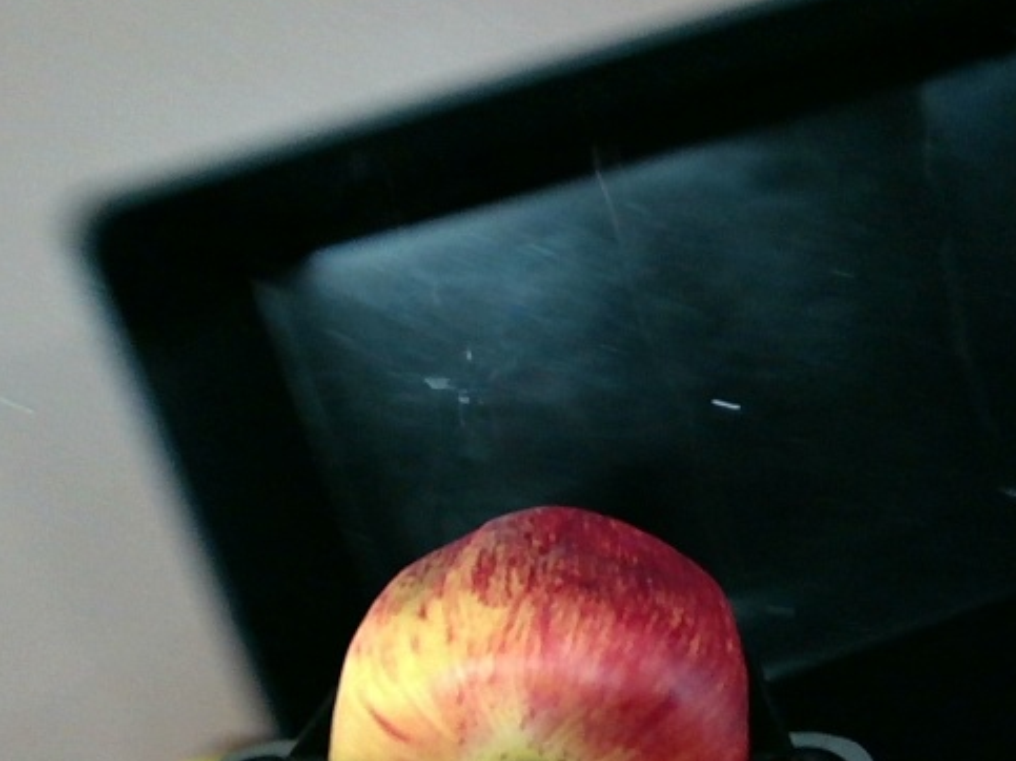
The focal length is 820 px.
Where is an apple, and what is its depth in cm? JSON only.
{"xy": [539, 717], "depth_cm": 11.2}
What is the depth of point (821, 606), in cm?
33.0
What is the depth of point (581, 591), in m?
0.119
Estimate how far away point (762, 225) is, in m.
0.310
